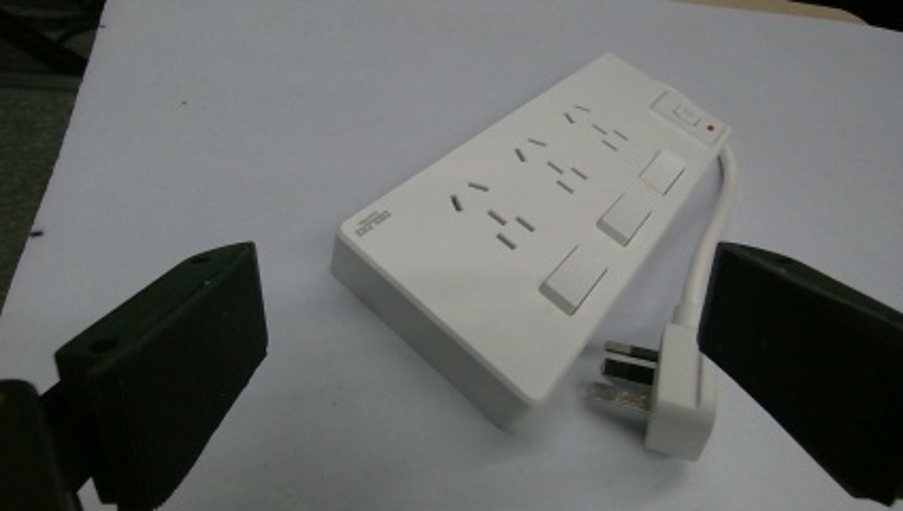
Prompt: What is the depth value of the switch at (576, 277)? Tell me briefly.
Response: About 16.2 centimeters from the camera.

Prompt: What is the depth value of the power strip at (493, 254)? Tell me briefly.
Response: About 16.1 centimeters from the camera.

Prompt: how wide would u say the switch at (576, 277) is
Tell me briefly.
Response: About 1.4 centimeters, judging by the image.

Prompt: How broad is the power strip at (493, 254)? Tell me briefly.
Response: Maybe 8.4 centimeters.

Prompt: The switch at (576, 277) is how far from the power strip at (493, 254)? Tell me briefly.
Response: Somewhere around 3.0 centimeters.

